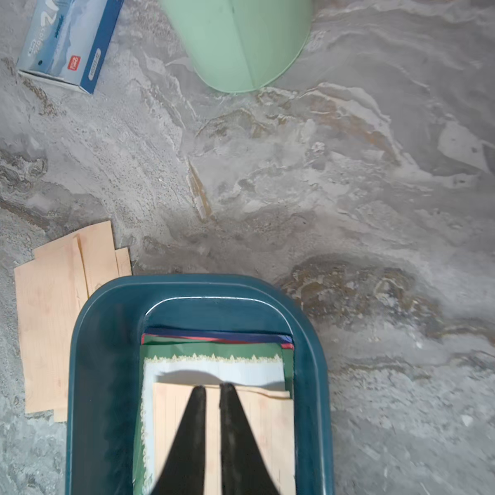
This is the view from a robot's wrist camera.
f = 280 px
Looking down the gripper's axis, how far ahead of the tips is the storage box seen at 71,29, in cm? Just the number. 28.4
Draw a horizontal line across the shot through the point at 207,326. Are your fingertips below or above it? below
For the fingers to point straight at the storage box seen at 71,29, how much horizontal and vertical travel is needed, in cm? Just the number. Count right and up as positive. [-15.2, 14.5]
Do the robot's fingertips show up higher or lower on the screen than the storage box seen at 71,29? lower
